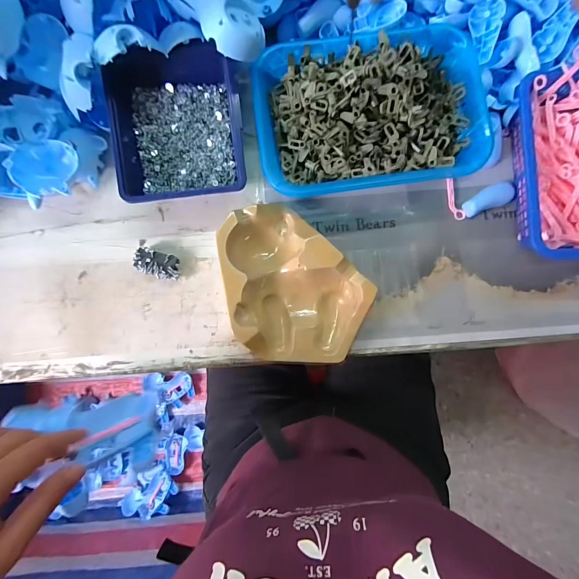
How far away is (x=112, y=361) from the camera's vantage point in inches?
14.97

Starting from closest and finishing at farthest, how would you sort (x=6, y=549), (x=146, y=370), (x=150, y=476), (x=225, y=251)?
(x=6, y=549), (x=225, y=251), (x=146, y=370), (x=150, y=476)

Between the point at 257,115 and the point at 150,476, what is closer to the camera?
the point at 257,115

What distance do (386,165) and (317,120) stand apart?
93 millimetres

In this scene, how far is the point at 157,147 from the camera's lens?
379mm

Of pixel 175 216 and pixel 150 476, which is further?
pixel 150 476

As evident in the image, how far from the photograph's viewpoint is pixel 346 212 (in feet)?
1.307

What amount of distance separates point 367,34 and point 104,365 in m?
0.506

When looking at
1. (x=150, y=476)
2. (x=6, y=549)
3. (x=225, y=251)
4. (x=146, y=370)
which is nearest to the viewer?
(x=6, y=549)

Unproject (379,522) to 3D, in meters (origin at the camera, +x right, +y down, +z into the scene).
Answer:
(0.061, 0.159, 0.211)

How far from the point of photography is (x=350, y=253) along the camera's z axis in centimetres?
39.0

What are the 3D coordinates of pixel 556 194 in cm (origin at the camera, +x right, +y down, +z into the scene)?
(31.3, -11.2, 36.3)

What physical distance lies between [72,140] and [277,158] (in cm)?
25.3

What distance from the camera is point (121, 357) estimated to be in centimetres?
37.8

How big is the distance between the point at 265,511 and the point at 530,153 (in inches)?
17.25

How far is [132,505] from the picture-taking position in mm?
965

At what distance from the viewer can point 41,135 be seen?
375 mm

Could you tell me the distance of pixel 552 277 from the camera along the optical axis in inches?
15.05

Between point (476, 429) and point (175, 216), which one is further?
point (476, 429)

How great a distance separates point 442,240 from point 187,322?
1.094 ft

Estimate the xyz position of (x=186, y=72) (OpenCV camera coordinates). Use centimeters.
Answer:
(-12.3, -25.9, 36.9)

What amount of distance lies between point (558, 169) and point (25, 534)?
582 millimetres

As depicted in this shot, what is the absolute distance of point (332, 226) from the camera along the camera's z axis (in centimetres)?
39.6
